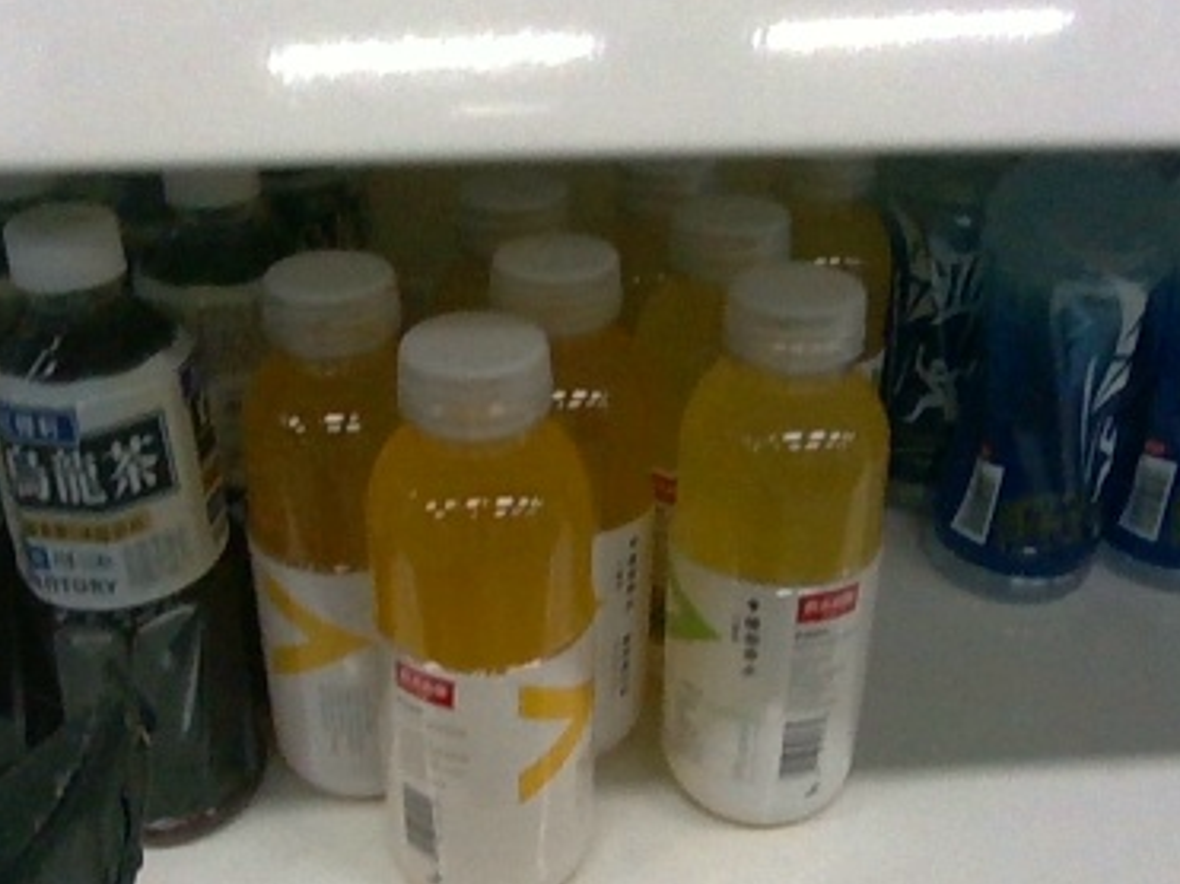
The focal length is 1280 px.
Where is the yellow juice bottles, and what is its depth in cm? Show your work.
Pixel: (488, 608)
Endpoints: (376, 613), (596, 613)
Apparent size = 596 - 376 = 220 px
True size ≈ 6.1 cm
Depth = focal length * true size / apparent size = 1280 * 6.1 / 220 = 35.5 cm
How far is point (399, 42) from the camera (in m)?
0.20
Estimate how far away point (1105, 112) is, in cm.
20.5
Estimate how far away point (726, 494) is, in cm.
37.0
